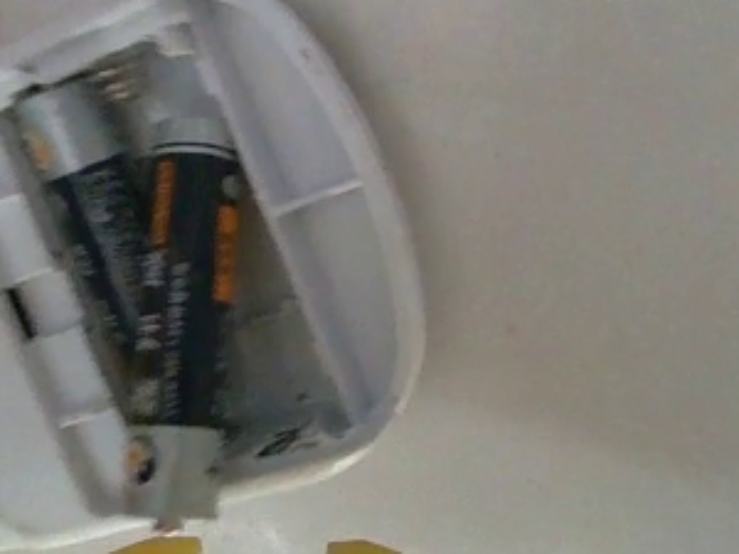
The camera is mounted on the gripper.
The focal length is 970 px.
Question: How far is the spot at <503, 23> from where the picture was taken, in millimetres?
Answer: Roughly 102mm from the viewpoint.

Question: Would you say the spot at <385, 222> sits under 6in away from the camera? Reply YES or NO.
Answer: YES

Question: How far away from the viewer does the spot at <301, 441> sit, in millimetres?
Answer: The depth is 111mm.

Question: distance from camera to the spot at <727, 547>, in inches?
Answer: About 4in.

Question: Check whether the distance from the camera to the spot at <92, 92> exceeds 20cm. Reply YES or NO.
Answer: NO

